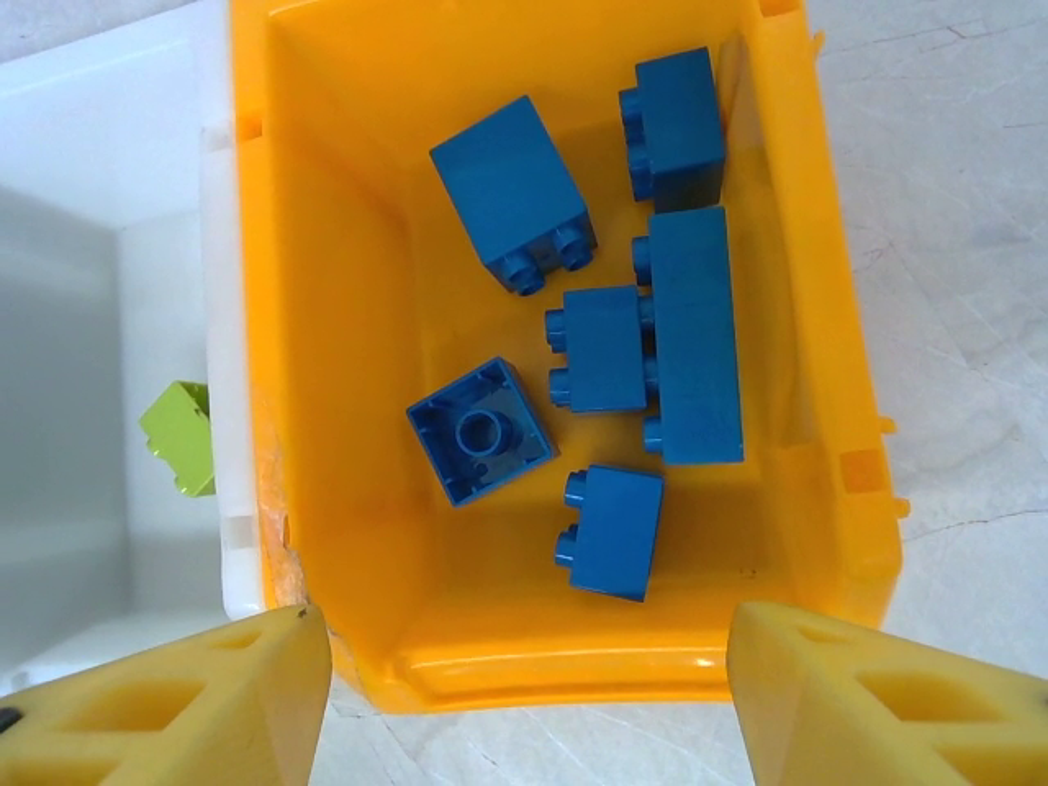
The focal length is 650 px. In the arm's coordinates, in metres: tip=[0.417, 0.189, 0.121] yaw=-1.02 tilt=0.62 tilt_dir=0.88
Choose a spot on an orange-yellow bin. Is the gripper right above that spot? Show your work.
Orange-yellow bin: pixel (329, 246)
Spot straight below the gripper: (588, 568)
Gap right in the image ~ -0.060 m
Gap up in the image ~ 0.080 m
Image right, in the arm's axes = (cos(yaw), sin(yaw)) = (cos(-1.02), sin(-1.02)) = (0.523, -0.852)
Image up, in the arm's axes = (-sin(yaw), cos(yaw)) = (0.852, 0.523)
Move = gap right * image right + gap up * image up = -0.060 * (0.523, -0.852) + 0.080 * (0.852, 0.523) = (0.037, 0.093) m
Target = tip + move = (0.417, 0.189) + (0.037, 0.093) = (0.454, 0.282) m
Length of the move = sqrt(0.037**2 + 0.093**2) = 0.100 m
Lined up (within 0.02 m)? 0.100 >= 0.02, so no
